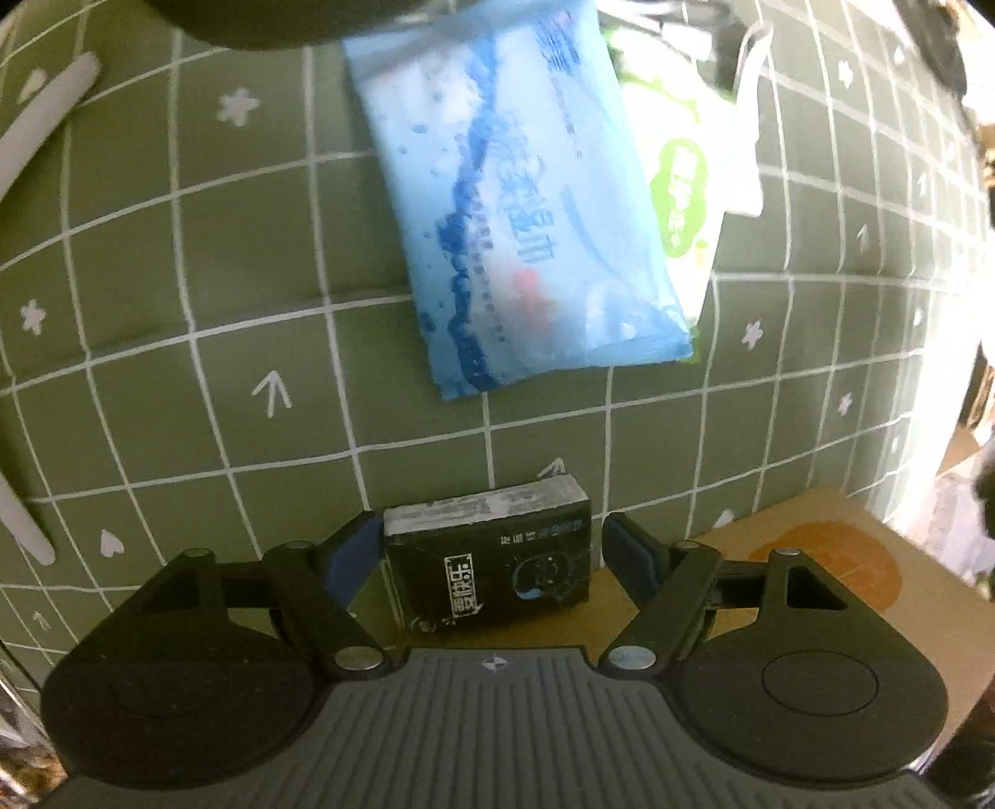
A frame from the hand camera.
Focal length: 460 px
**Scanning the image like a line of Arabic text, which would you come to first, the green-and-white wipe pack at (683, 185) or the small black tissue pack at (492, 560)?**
the green-and-white wipe pack

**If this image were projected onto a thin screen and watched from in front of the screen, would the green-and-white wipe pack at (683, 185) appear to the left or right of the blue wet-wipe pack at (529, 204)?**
right

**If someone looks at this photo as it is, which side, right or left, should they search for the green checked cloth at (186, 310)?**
left

